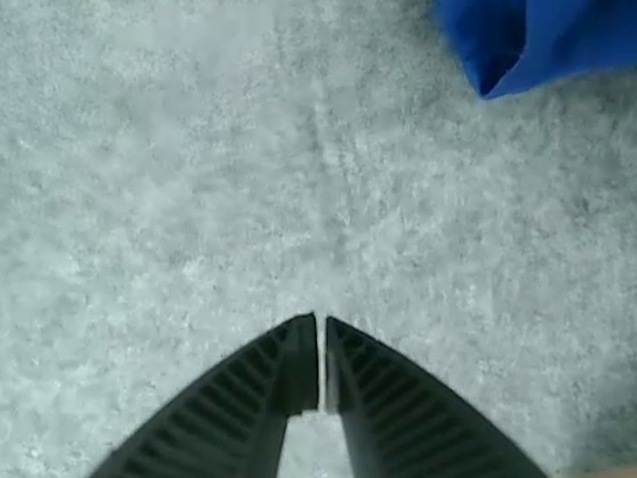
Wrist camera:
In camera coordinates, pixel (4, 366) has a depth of twenty-seven centimetres.
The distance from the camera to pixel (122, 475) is nine centimetres.
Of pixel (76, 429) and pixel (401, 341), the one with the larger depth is pixel (76, 429).
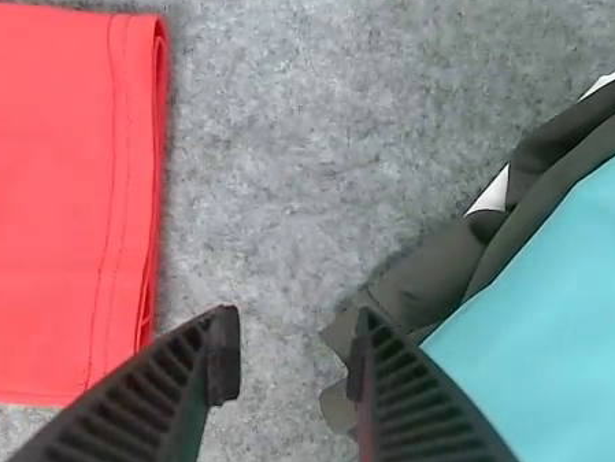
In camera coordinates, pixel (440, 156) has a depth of twenty-five centimetres.
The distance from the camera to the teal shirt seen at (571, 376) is twenty-one centimetres.
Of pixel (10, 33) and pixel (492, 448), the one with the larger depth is pixel (10, 33).
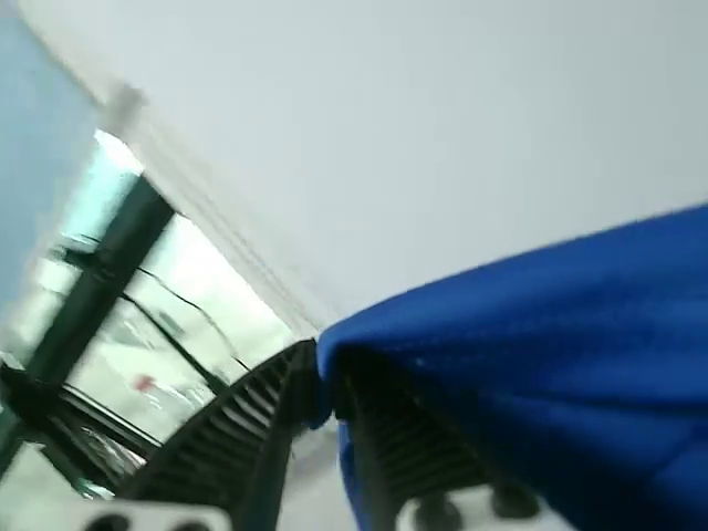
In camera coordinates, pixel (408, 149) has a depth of fifty-two centimetres.
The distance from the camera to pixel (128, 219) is one hundred eight centimetres.
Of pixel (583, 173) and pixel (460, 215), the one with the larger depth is pixel (460, 215).
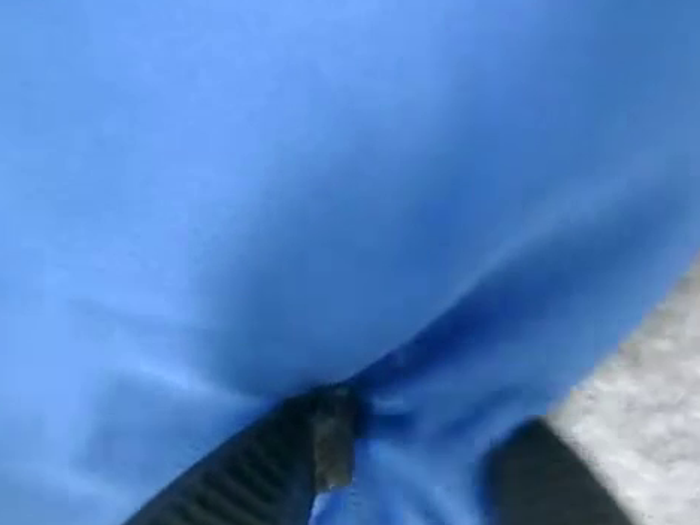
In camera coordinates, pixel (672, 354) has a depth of eleven centimetres.
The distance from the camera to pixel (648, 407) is twelve centimetres.
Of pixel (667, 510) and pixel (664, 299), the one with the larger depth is pixel (667, 510).
